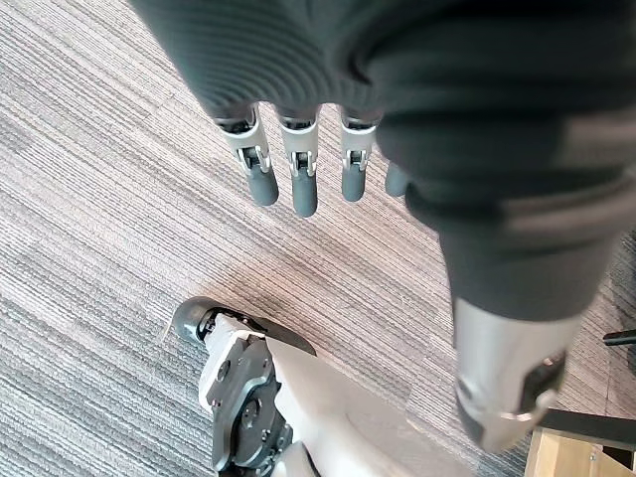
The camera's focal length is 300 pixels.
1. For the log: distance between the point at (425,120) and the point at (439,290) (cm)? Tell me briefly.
Somewhere around 50 centimetres.
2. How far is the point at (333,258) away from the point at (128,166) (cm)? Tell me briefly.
My estimate is 32 centimetres.
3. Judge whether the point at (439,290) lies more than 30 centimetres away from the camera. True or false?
True
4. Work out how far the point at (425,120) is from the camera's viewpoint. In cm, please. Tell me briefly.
I'd say 5 centimetres.
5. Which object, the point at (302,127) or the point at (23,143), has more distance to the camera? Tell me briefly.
The point at (23,143).
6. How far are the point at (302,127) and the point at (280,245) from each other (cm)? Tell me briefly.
It comes to 34 centimetres.
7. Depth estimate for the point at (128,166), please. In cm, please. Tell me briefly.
42 centimetres or so.
